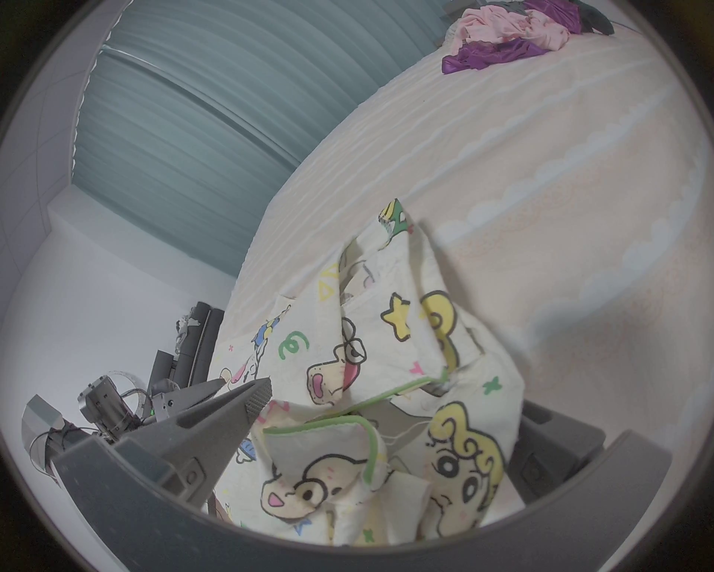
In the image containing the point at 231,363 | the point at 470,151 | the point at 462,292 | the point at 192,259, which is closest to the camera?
the point at 462,292

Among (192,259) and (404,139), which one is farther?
(192,259)

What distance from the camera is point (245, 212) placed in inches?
62.32

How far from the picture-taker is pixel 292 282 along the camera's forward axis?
27.1 cm

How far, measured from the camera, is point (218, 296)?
1.900 meters

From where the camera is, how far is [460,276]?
0.335 ft

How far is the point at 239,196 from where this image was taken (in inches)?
57.15

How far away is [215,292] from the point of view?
188.2 cm

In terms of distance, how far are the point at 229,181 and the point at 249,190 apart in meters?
0.195

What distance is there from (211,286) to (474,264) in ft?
8.097

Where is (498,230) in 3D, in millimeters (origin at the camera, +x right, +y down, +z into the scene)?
(83, -33, 95)

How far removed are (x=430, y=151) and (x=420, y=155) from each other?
0.013 meters

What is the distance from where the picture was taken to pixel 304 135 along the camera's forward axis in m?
1.155

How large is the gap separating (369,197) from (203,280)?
2360 mm

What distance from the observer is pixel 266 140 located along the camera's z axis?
1117 millimetres

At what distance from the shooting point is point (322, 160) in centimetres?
57.3

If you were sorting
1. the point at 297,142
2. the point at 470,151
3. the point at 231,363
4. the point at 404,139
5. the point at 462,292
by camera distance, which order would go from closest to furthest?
the point at 462,292, the point at 470,151, the point at 231,363, the point at 404,139, the point at 297,142

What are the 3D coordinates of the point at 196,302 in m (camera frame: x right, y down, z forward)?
(-1.744, 0.171, 1.715)

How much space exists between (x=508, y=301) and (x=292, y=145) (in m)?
1.631

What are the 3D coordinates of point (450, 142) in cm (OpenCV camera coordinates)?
(9.8, -14.9, 15.8)

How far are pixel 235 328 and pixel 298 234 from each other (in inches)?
10.93

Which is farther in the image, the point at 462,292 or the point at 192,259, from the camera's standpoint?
the point at 192,259

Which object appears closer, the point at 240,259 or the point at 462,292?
the point at 462,292
